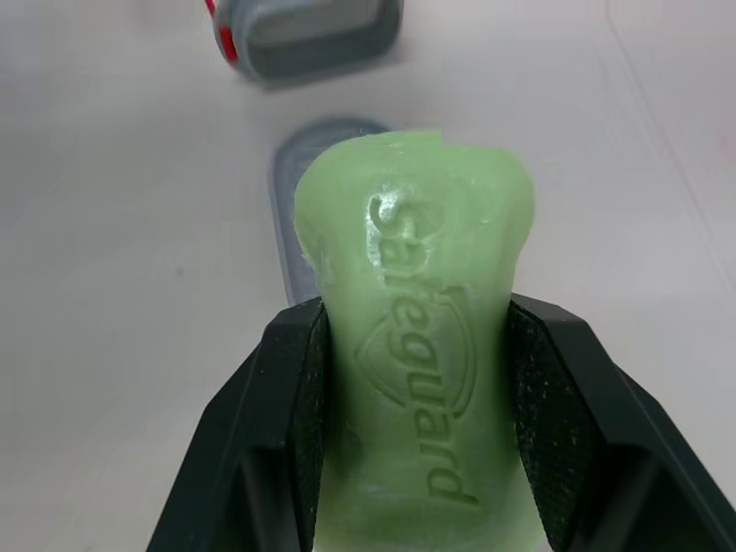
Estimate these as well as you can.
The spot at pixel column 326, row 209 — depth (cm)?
About 8.6 cm.
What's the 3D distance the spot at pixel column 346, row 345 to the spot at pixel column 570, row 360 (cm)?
About 3.8 cm.
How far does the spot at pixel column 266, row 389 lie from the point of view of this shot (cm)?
About 6.4 cm.
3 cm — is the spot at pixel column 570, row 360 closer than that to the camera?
Nope.
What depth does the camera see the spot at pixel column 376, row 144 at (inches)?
About 3.5 in.
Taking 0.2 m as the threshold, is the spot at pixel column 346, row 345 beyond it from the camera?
Nope.
